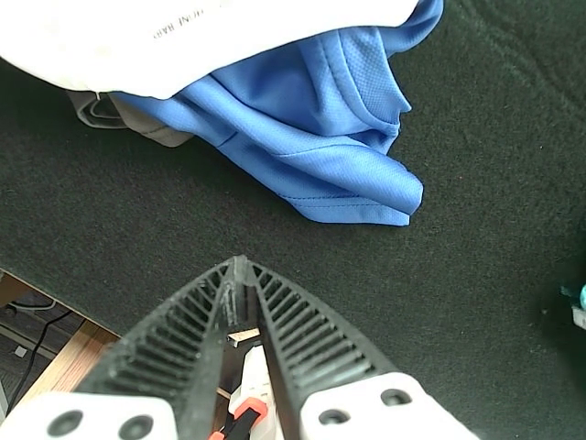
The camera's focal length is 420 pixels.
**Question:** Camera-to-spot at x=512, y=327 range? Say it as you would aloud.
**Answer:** Twelve inches

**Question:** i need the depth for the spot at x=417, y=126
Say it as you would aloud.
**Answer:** Eleven inches

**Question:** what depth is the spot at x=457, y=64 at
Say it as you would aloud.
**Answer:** Ten inches

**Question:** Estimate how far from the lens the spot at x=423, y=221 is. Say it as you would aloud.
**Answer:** Eleven inches

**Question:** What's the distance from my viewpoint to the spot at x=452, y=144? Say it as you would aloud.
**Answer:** Eleven inches

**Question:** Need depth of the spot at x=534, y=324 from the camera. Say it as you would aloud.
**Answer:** Twelve inches

